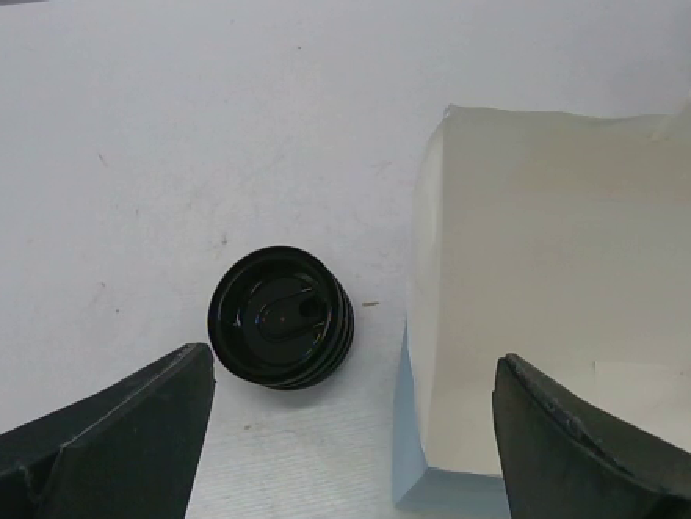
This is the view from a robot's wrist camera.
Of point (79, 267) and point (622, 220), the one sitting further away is point (79, 267).
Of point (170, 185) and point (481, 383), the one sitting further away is point (170, 185).
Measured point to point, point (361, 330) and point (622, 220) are 23.4 cm apart.
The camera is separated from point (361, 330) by 44.7 cm.
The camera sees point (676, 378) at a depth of 42.0 cm.
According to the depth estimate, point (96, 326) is 45.7 cm from the camera.
